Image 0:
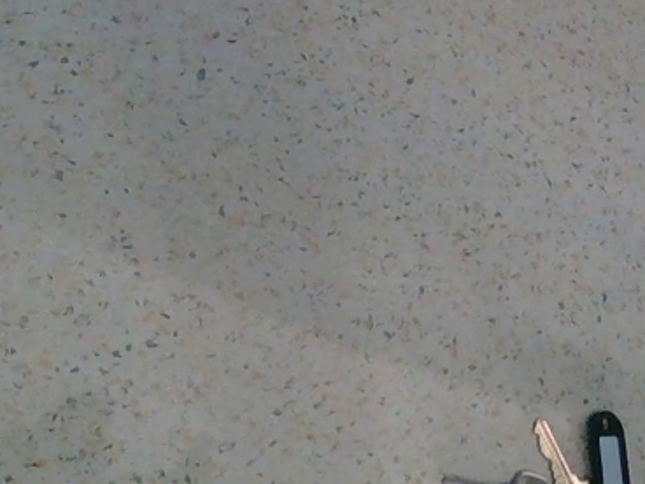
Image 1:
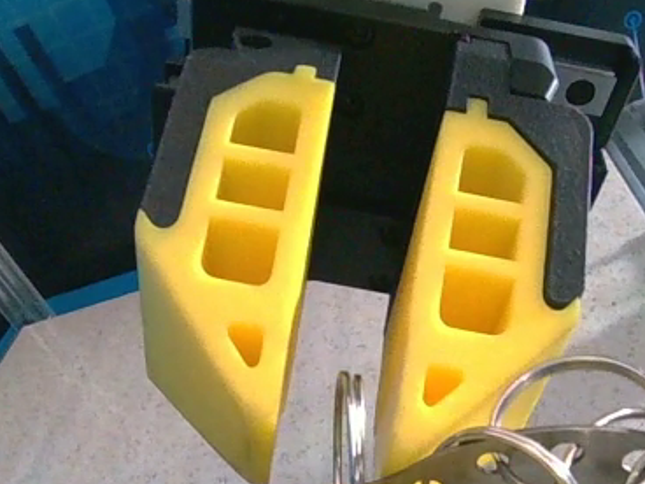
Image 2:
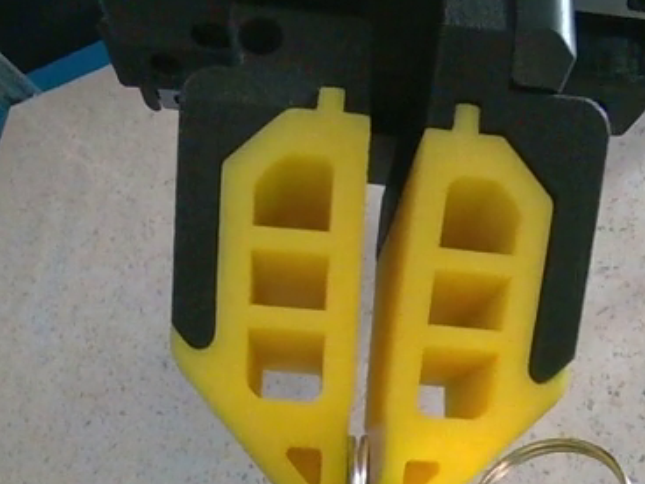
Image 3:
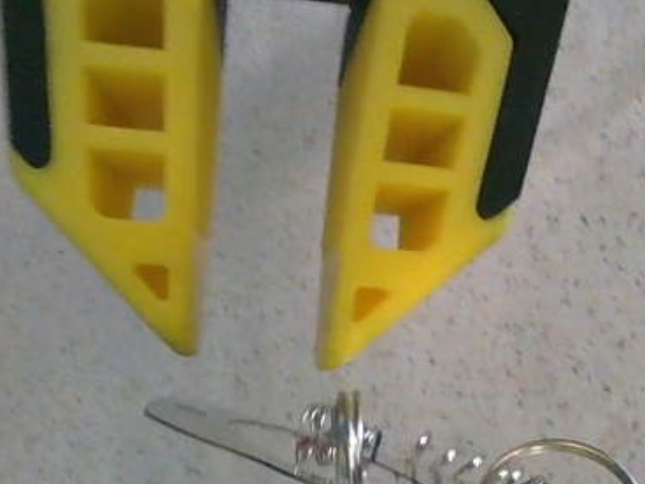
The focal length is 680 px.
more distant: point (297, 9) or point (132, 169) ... point (297, 9)
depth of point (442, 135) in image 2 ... 9.3 cm
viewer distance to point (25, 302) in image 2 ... 62.6 cm
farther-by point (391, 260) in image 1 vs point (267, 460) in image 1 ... 7.1 cm
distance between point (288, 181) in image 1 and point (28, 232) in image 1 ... 83.4 cm
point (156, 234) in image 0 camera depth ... 25.8 cm
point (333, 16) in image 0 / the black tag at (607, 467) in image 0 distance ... 23.5 cm
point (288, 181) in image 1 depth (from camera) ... 10.9 cm
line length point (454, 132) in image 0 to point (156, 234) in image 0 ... 14.5 cm
